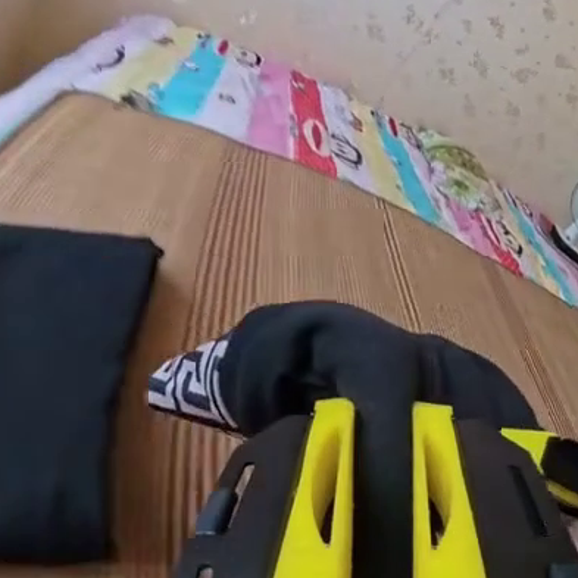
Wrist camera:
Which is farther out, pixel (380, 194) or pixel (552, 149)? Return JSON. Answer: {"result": "pixel (552, 149)"}
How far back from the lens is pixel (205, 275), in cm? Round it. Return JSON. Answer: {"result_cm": 62}
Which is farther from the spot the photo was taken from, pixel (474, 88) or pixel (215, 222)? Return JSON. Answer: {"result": "pixel (474, 88)"}
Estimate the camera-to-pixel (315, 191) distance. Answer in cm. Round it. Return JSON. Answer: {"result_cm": 95}
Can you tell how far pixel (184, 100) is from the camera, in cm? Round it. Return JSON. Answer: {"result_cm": 104}
